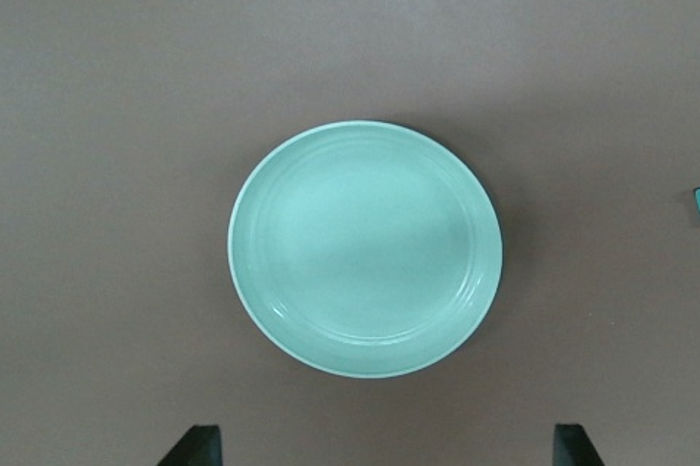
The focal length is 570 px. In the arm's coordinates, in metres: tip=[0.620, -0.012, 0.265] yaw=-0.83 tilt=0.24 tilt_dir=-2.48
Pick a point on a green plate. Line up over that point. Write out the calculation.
Green plate: pixel (366, 238)
Where the gripper would land: (416, 192)
Error right in the image ≈ -0.039 m
Error up in the image ≈ -0.035 m
Image right, in the arm's axes = (cos(yaw), sin(yaw)) = (cos(-0.83), sin(-0.83)) = (0.675, -0.738)
Image up, in the arm's axes = (-sin(yaw), cos(yaw)) = (0.738, 0.675)
Move = error right × image right + error up × image up = -0.039 × (0.675, -0.738) + (-0.035) × (0.738, 0.675) = (-0.052, 0.005) m
Goal = tip + move = (0.620, -0.012) + (-0.052, 0.005) = (0.568, -0.007) m
Length of the move = √((-0.052)² + 0.005²) = 0.052 m
Lined up before the move (within 0.02 m)? 0.052 ≥ 0.02, so no
